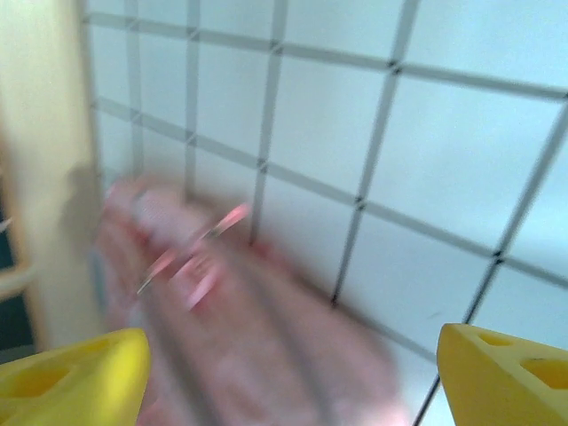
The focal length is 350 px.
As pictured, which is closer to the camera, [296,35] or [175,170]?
[296,35]

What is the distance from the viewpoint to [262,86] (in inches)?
11.75

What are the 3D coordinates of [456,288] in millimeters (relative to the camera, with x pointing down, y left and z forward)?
(51, -123, 248)

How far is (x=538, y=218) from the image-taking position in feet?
0.676

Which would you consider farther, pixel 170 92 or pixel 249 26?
pixel 170 92

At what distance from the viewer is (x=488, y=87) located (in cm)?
20.3

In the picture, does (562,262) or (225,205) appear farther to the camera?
(225,205)

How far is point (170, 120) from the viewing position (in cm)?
38.5

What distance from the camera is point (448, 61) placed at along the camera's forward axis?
21.1 cm

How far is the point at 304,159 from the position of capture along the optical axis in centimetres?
29.4

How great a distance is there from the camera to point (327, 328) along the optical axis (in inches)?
11.44

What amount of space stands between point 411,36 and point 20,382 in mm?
248

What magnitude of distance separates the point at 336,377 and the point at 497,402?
0.227 metres

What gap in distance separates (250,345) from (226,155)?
0.589 feet

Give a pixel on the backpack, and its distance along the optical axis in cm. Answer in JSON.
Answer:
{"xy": [213, 346], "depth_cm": 30.0}

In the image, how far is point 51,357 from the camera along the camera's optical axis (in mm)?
74

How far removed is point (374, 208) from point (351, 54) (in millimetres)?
112

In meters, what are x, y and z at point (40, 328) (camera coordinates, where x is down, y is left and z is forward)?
(0.187, 0.406, 0.579)
